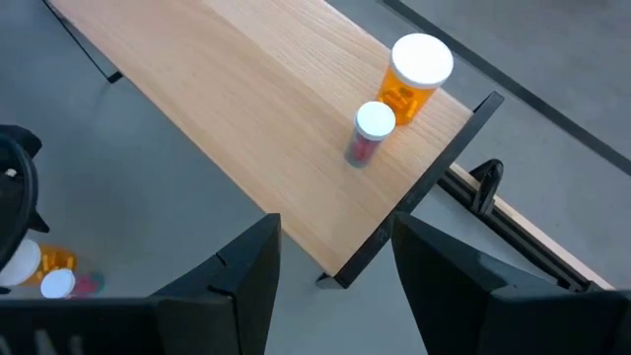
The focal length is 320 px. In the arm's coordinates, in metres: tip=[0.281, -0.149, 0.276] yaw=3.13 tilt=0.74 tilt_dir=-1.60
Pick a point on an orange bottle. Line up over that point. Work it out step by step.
Orange bottle: pixel (419, 69)
Going straight down, the gripper lands at: (324, 270)
Offset right in the image ≈ 0.066 m
Offset up in the image ≈ 0.128 m
Image right, in the arm's axes = (cos(yaw), sin(yaw)) = (cos(3.13), sin(3.13)) = (-1.000, 0.012)
Image up, in the arm's axes = (-sin(yaw), cos(yaw)) = (-0.012, -1.000)
Move = offset right · image right + offset up · image up = 0.066 · (-1.000, 0.012) + 0.128 · (-0.012, -1.000) = (-0.068, -0.127) m
Goal = tip + move = (0.281, -0.149) + (-0.068, -0.127) = (0.213, -0.276) m
Distance to move = √((-0.068)² + (-0.127)²) = 0.144 m
Lined up already (within 0.02 m)? 0.144 ≥ 0.02, so no
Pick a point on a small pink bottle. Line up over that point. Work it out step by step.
Small pink bottle: pixel (374, 129)
Going straight down, the gripper lands at: (324, 270)
Offset right in the image ≈ 0.031 m
Offset up in the image ≈ 0.082 m
Image right, in the arm's axes = (cos(yaw), sin(yaw)) = (cos(3.13), sin(3.13)) = (-1.000, 0.012)
Image up, in the arm's axes = (-sin(yaw), cos(yaw)) = (-0.012, -1.000)
Move = offset right · image right + offset up · image up = 0.031 · (-1.000, 0.012) + 0.082 · (-0.012, -1.000) = (-0.032, -0.082) m
Goal = tip + move = (0.281, -0.149) + (-0.032, -0.082) = (0.249, -0.231) m
Distance to move = √((-0.032)² + (-0.082)²) = 0.088 m
Lined up already (within 0.02 m)? 0.088 ≥ 0.02, so no
